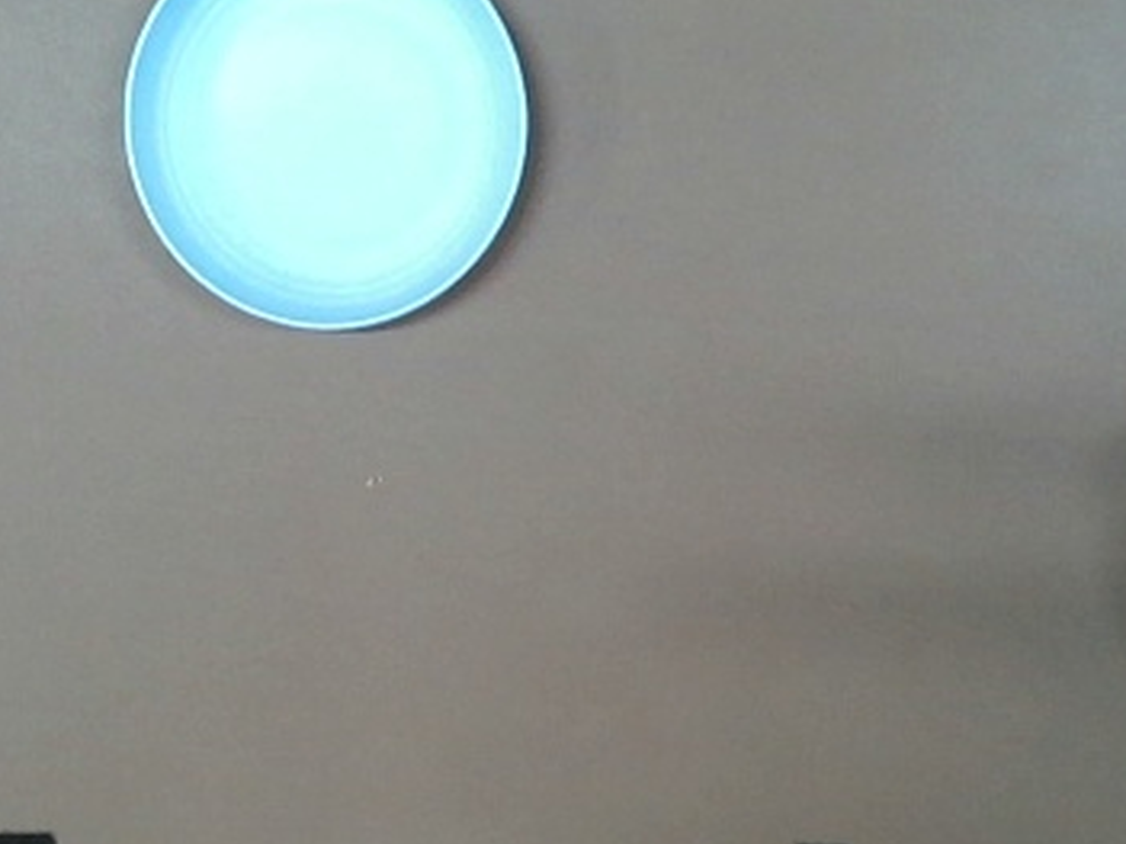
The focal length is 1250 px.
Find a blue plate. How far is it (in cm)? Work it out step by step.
Location: (325, 113)
Opposite edges: (126, 120), (524, 120)
Size in the image = 524 - 126 = 398 px
Real size ≈ 19.6 cm
Distance from the camera = focal length * real size / size in the image = 1250 * 19.6 / 398 = 61.6 cm
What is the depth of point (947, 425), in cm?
63.6
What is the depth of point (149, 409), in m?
0.66
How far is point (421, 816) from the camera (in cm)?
69.1
